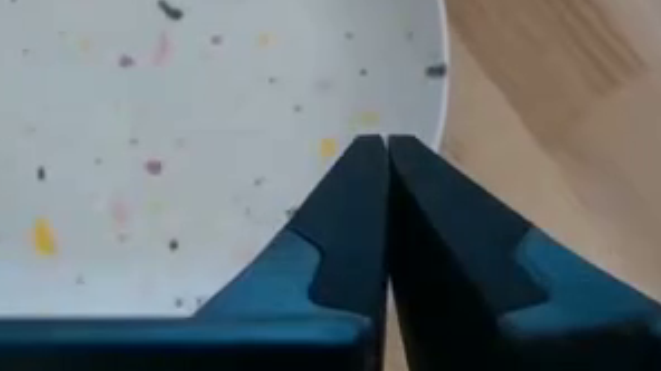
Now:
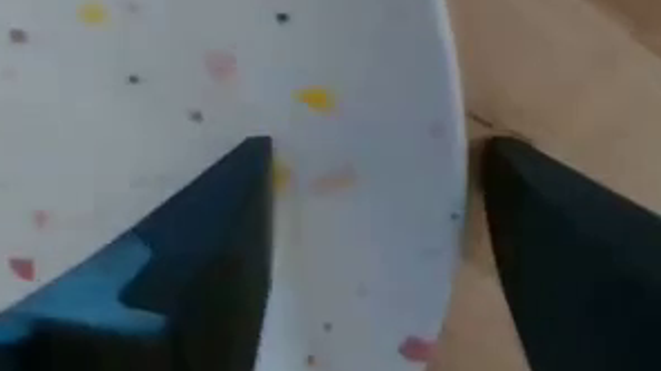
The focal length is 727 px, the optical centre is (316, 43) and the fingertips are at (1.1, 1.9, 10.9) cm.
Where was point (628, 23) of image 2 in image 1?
[520, 112]
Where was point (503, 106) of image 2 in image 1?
[451, 139]
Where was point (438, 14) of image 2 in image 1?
[443, 95]
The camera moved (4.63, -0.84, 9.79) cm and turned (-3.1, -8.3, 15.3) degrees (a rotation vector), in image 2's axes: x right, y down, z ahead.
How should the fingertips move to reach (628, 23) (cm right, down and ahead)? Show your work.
Match in image 1: (520, 112)
Lens distortion: small, but the parallax is too slight for a reliable depth
Estimated depth ≈ 9.9 cm
Right of the camera = (x - centre x) · depth / focal length = (628 - 316) · 9.9 / 727 = 4.2 cm
Down from the camera = (y - centre y) · depth / focal length = (23 - 43) · 9.9 / 727 = -0.3 cm
From the fingertips = (right, down, depth) - fingertips = (4.2, -0.3, 9.9) - (1.1, 1.9, 10.9) = (3.1, -2.2, -1.0) cm
Between the fingers? no
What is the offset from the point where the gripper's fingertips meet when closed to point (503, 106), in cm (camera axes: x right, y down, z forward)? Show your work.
Match in image 1: (451, 139)
Lens distortion: small
With the camera's turn undone = (451, 139) rotated by (3.1, 8.3, -15.3) degrees = (578, 48)
Disparity in x = 578 - 503 = 75 px
Pixels from centre = 578 - 316 = 262 px
Depth = (focal length · move right - pixels from centre · move ahead) / disparity = (727 · 4.63 - 262 · 9.79) / 75 = (3366.01 - 2564.98) / 75 = 801.03 / 75 = 10.7 cm
Right of the camera = (x - centre x) · depth / focal length = (503 - 316) · 10.7 / 727 = 2.8 cm
Down from the camera = (y - centre y) · depth / focal length = (106 - 43) · 10.7 / 727 = 0.9 cm
From the fingertips = (right, down, depth) - fingertips = (2.8, 0.9, 10.7) - (1.1, 1.9, 10.9) = (1.7, -1.0, -0.2) cm
Between the fingers? yes
